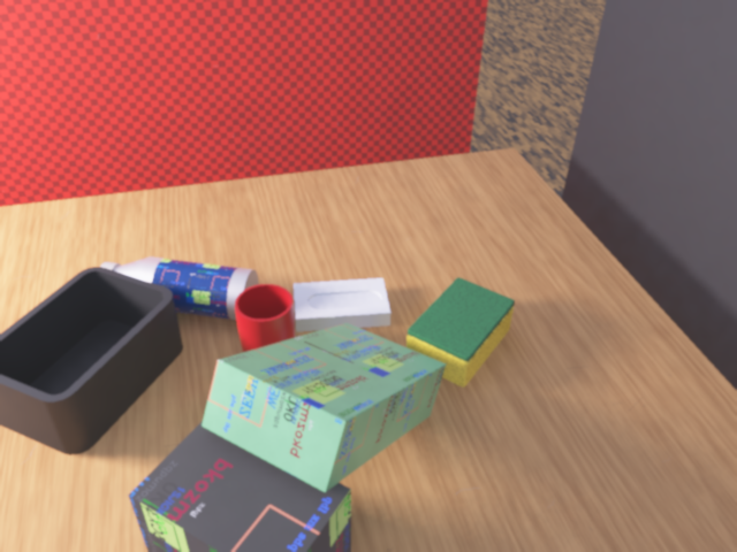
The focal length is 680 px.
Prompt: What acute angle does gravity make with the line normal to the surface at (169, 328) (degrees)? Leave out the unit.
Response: 90

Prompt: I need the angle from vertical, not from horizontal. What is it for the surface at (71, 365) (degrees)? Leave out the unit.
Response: 90

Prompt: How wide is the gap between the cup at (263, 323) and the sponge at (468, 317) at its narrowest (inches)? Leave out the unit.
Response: 4.1

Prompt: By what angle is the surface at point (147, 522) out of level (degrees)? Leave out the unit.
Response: 90

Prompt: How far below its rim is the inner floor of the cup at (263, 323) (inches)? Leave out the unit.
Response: 2.4

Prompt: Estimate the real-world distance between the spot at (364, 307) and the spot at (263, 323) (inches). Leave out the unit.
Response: 4.8

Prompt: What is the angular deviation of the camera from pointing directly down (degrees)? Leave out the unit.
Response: 52

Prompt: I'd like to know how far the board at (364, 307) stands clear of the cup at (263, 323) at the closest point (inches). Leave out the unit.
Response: 0.5

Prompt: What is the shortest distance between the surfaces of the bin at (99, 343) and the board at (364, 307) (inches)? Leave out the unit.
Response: 4.3

